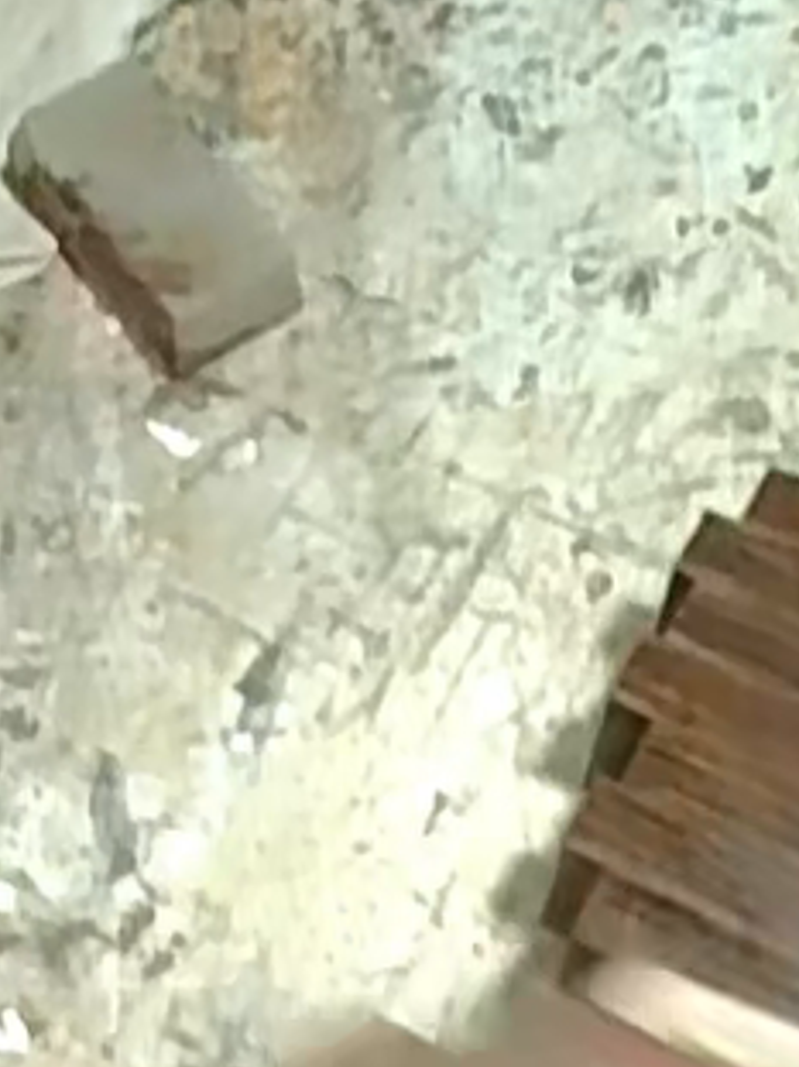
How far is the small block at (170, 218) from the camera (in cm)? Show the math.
Edges: (55, 95), (249, 339)
Physical size ~ 7.1 cm
Size in pixels = sqrt((249 - 55)**2 + (339 - 95)**2) = 312 px
Focal length ~ 1990 px
Distance from the camera = focal length * physical size / size in pixels = 1990 * 7.1 / 312 = 45.3 cm
